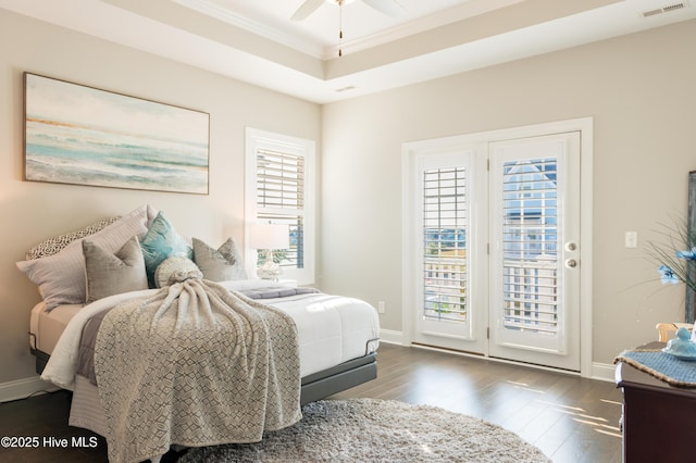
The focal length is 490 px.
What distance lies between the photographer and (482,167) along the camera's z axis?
468 cm

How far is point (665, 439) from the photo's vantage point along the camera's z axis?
1528mm

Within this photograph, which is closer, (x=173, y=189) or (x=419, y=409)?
(x=419, y=409)

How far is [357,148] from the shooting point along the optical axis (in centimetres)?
562

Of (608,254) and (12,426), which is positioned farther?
(608,254)

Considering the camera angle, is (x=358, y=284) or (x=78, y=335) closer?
(x=78, y=335)

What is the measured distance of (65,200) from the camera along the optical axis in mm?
3723

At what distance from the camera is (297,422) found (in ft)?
9.21

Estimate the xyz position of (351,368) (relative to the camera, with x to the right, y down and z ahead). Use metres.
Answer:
(0.02, 0.90, 3.17)

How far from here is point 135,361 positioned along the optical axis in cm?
234

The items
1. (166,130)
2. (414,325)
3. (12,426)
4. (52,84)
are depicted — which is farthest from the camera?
(414,325)

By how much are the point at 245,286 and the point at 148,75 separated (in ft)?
7.10

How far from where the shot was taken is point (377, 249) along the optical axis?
5.45 meters

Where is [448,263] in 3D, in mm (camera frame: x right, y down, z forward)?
(1014, 323, 4914)

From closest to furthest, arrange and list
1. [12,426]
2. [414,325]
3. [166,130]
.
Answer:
[12,426]
[166,130]
[414,325]

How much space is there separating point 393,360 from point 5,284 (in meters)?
3.19

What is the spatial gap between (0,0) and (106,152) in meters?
1.19

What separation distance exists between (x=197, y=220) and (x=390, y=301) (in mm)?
2211

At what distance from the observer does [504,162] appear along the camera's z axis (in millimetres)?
4523

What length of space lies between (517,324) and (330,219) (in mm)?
2456

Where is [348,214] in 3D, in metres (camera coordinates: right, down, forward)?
(0.01, -0.20, 5.68)

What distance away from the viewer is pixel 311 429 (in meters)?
2.91

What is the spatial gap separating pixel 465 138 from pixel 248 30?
7.37ft
